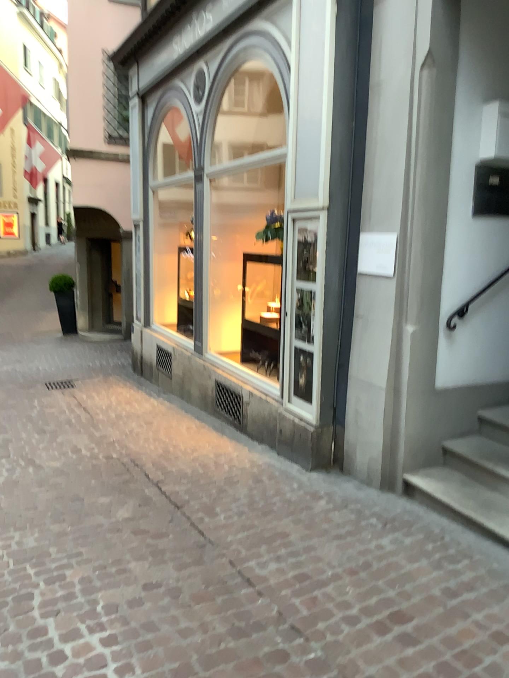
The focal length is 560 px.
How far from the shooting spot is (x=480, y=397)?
3.82 m

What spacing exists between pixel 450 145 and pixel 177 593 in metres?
3.00

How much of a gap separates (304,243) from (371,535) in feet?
7.05

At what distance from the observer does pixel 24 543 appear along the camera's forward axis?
10.4 feet

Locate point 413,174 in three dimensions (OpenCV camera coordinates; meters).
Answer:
(0.96, -0.94, 3.38)

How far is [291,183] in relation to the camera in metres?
4.26

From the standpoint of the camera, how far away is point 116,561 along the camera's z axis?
9.68ft

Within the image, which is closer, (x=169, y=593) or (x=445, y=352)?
(x=169, y=593)

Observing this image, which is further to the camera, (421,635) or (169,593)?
(169,593)

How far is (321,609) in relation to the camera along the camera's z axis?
2.49m

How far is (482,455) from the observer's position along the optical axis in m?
3.47

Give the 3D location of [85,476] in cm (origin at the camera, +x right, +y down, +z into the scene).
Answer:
(-126, 108, 419)

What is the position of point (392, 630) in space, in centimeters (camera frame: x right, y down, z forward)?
(57, 122, 230)

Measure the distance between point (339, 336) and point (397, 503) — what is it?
126 cm

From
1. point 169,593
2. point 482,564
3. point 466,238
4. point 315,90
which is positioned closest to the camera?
point 169,593

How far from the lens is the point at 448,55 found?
3.28 m

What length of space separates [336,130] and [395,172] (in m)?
0.69

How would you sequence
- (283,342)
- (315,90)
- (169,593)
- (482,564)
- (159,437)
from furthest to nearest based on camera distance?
(159,437)
(283,342)
(315,90)
(482,564)
(169,593)

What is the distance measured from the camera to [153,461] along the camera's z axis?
446 centimetres

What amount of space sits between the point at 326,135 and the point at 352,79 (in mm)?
398

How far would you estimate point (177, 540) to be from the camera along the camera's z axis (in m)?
3.19

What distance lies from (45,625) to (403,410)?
2.36m

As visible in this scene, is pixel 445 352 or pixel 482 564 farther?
pixel 445 352
